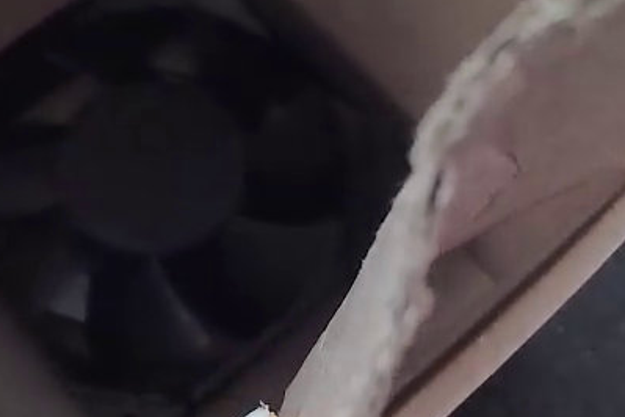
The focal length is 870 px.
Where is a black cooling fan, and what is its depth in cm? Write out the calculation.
Position in the image: (143, 170)
Edges: (10, 302), (304, 67)
Size in the image = √((304 - 10)² + (302 - 67)²) = 376 px
Physical size ≈ 9.4 cm
Depth = focal length × physical size / size in the image = 870 × 9.4 / 376 = 21.8 cm
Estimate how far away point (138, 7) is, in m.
0.21
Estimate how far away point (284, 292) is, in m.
0.20
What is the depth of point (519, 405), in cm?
21.2
